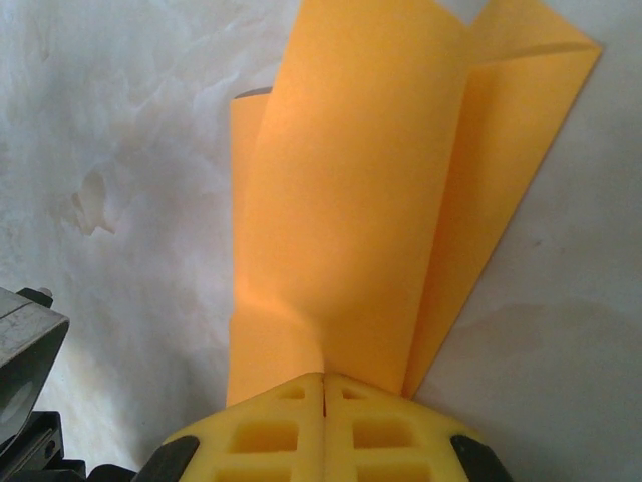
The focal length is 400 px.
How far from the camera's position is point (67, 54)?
16.7 cm

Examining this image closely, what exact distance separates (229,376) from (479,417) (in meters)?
0.073

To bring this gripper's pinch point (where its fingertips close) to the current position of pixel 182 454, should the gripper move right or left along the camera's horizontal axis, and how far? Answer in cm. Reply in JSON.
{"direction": "left", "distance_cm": 2.2}

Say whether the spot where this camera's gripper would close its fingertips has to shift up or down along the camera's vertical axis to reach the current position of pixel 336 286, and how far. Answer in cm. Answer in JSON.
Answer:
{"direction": "up", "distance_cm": 2.7}

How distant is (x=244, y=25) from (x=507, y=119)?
0.069 m

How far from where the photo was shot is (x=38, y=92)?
19.6 cm

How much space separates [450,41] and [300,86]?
0.032 m

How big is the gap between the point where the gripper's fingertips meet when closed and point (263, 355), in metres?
0.021

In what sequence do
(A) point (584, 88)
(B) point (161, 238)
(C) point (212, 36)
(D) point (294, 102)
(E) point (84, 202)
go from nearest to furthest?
(A) point (584, 88) → (D) point (294, 102) → (C) point (212, 36) → (B) point (161, 238) → (E) point (84, 202)

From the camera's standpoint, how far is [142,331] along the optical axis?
155 millimetres

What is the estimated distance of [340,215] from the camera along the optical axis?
0.081 metres

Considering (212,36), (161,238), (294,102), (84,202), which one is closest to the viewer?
(294,102)

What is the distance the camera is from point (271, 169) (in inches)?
3.56

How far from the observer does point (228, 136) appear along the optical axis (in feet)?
0.347

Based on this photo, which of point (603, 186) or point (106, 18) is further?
point (106, 18)

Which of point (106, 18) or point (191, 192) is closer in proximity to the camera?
point (191, 192)

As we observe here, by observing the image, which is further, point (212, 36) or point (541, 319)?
point (212, 36)

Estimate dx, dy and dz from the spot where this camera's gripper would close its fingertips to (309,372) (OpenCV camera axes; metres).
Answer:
(-0.003, -0.005, 0.001)

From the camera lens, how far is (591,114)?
0.055m

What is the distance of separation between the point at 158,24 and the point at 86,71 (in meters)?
0.058

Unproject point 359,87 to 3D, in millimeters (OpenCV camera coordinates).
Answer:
(7, -29, 74)

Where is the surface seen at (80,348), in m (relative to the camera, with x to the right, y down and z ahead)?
(-0.127, 0.055, 0.206)

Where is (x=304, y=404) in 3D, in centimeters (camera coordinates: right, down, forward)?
(-0.3, 3.0, 7.4)

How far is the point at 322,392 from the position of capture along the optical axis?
8.0 centimetres

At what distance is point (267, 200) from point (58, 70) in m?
0.150

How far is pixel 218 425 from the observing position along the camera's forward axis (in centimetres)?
6.7

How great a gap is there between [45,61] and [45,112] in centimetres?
2.4
